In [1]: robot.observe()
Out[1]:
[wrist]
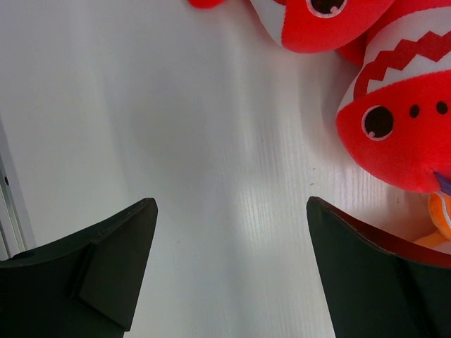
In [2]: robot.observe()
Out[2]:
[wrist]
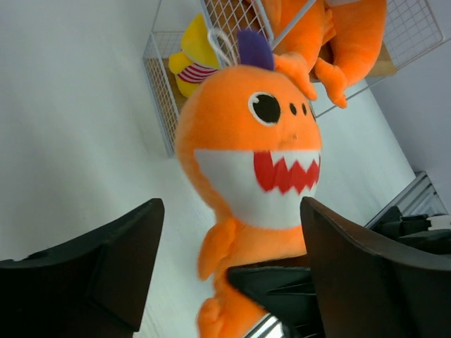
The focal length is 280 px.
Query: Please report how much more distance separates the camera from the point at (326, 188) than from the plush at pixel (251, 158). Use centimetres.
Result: 47.2
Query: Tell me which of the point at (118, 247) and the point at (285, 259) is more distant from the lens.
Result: point at (285, 259)
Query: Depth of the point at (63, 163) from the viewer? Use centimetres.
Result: 41.2
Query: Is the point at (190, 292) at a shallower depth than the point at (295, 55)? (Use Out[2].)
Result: No
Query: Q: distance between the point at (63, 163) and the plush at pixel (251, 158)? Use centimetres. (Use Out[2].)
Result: 35.8
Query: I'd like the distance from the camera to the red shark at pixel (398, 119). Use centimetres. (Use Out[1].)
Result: 17.3
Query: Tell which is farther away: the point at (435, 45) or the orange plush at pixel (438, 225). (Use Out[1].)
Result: orange plush at pixel (438, 225)
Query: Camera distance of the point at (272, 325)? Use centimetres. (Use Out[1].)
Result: 28.3
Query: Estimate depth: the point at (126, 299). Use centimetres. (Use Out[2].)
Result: 9.9
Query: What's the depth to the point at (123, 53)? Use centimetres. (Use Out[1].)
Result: 23.1
